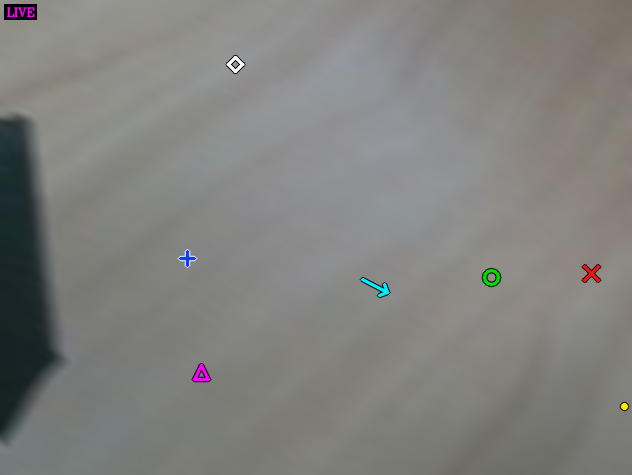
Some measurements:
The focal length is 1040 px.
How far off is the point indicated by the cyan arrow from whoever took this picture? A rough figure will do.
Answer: The point indicated by the cyan arrow sits about 163 mm away.
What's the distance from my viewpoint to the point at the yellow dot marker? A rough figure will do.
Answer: Somewhere near 155 mm.
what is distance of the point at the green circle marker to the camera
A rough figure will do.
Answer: About 164 mm from the camera.
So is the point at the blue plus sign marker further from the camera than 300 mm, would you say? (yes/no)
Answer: No.
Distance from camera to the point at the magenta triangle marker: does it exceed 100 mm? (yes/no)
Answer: Yes.
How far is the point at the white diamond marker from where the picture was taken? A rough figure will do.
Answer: About 182 mm.
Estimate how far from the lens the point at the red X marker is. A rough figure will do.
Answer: I'd estimate 164 mm.
